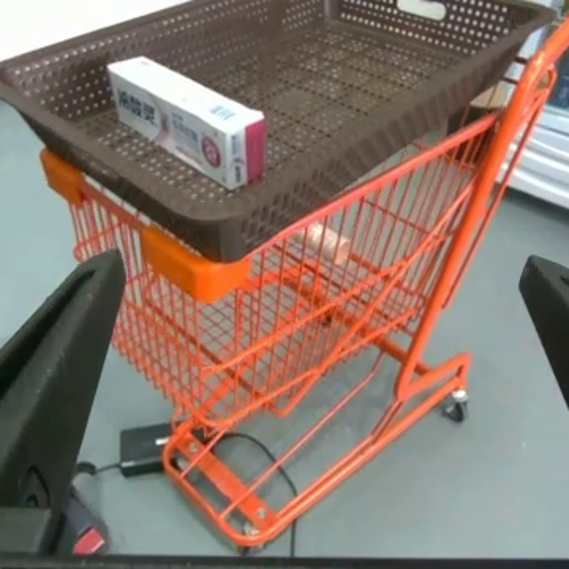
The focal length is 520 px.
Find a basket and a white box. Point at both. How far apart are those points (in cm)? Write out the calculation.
Basket: at (308, 206), depth ~ 39.7 cm
White box: at (187, 120), depth ~ 43.2 cm
Difference in the image plane ~ 12.6 cm
Depth difference = 43.2 - 39.7 = 3.5 cm
Straight-line distance = sqrt(difference in the image plane**2 + depth difference**2) = sqrt(12.6**2 + 3.5**2) = 13.1 cm
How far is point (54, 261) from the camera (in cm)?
163.0
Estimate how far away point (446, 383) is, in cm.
113.8
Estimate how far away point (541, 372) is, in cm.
132.3
